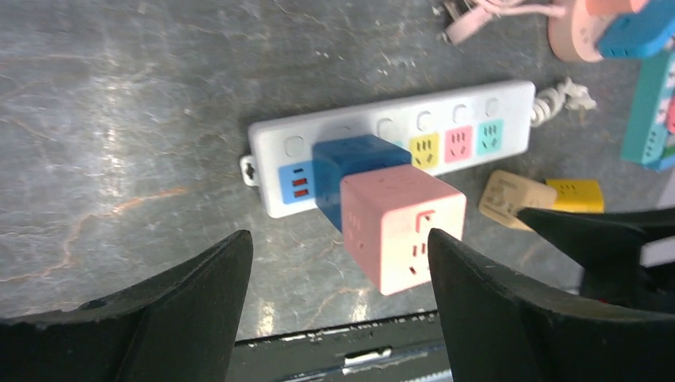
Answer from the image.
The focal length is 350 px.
Prompt: To push the white power strip aside, should the gripper travel along the right or left part of the frame?
Response: Right.

Prompt: A hand sweeping in sideways from the left side of the frame would come level with which one first, the white power strip or the blue cube @ (x=353, y=155)?
Response: The blue cube.

